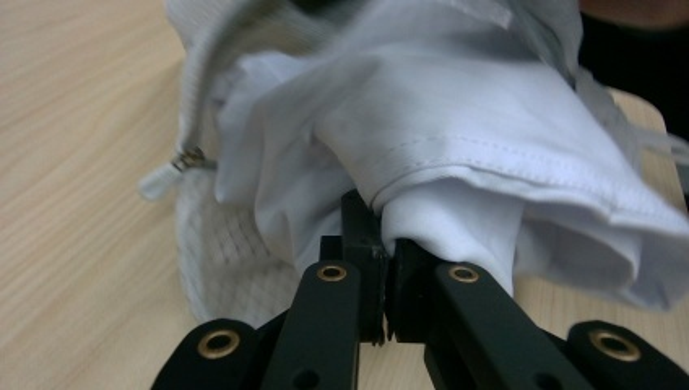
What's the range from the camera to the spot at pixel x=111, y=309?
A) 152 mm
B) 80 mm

A

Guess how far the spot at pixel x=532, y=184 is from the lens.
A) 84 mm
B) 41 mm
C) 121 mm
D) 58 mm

A

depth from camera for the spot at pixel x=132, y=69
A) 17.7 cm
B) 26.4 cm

B

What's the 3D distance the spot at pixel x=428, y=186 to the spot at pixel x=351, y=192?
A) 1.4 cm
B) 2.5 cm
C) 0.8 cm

B

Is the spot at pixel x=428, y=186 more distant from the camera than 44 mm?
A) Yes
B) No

A

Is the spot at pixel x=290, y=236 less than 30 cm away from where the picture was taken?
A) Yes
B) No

A

